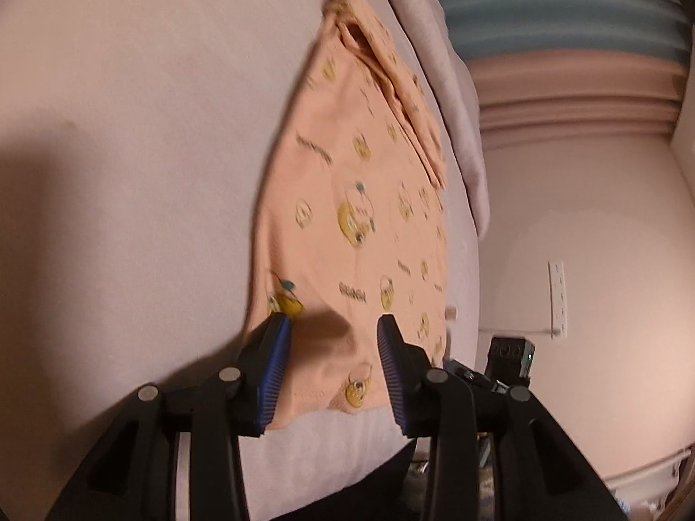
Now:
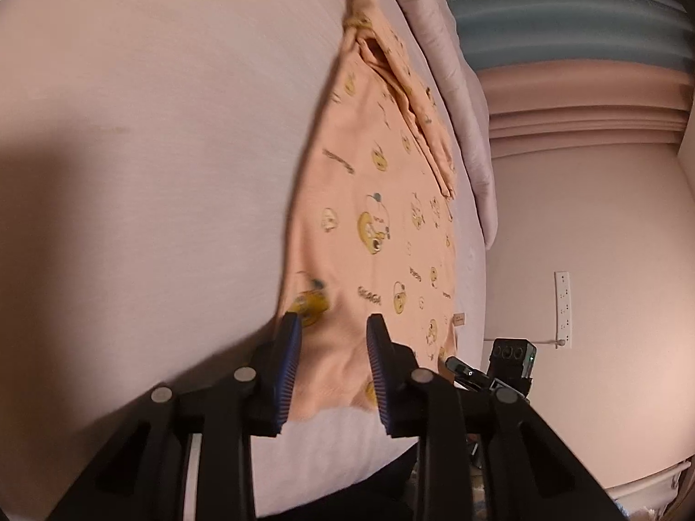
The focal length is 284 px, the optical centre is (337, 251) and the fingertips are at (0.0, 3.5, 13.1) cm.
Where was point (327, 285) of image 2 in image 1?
[301, 284]
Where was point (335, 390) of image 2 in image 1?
[313, 393]
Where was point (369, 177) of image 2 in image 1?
[350, 166]
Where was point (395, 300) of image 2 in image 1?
[382, 295]
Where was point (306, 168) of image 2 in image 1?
[276, 158]
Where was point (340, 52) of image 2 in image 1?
[319, 37]
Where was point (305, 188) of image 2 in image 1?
[275, 179]
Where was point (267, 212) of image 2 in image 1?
[233, 207]
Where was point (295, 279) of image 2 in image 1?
[264, 278]
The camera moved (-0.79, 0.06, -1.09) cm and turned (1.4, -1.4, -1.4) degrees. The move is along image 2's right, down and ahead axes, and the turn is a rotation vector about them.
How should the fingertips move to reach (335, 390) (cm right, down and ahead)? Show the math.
In image 1: (313, 393)
Lens distortion: too large to triangulate
Estimated depth ≈ 13.1 cm
Right of the camera ≈ -0.1 cm
Down from the camera ≈ 7.0 cm
Offset = (right, down, depth) - fingertips = (-0.1, 7.0, 13.1) - (0.0, 3.5, 13.1) = (-0.1, 3.5, 0.0) cm
Between the fingers? no
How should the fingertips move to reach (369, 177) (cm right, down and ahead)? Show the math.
In image 1: (350, 166)
Lens distortion: small
Corrected for the turn = (350, 166) rotated by (-1.4, 1.4, 1.4) degrees = (359, 174)
Parallax in x = 359 - 369 = -10 px
Pixels from centre = 359 - 337 = 22 px
Depth = (focal length * move right - pixels from centre * move ahead) / parallax = (284 * (-0.79) - 22 * (-1.09)) / (-10) = (-224.36 - (-23.98)) / (-10) = -200.38 / (-10) = 20.0 cm
Right of the camera ≈ 2.3 cm
Down from the camera ≈ -5.4 cm
Offset = (right, down, depth) - fingertips = (2.3, -5.4, 20.0) - (0.0, 3.5, 13.1) = (2.3, -8.9, 6.9) cm
Between the fingers? no
